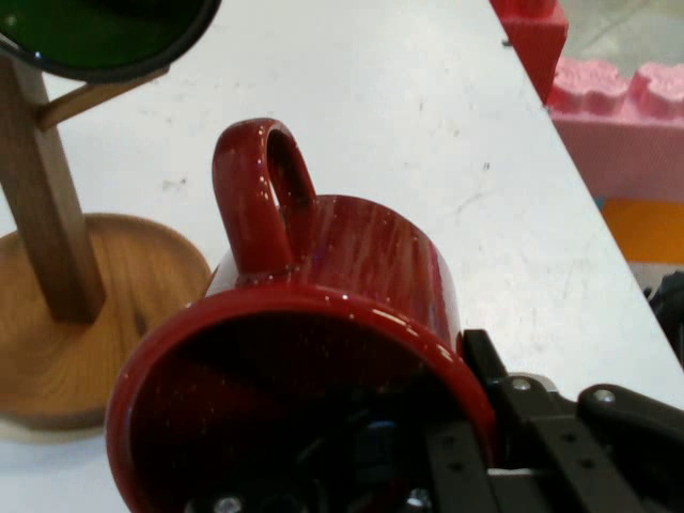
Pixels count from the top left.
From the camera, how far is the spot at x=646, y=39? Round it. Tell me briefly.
Looks like 211 centimeters.
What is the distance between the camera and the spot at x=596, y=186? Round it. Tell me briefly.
About 114 centimeters.
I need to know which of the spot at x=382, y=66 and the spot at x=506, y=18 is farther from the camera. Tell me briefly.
Probably the spot at x=506, y=18.
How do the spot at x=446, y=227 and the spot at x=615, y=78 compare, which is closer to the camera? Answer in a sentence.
It looks like the spot at x=446, y=227 is nearer.
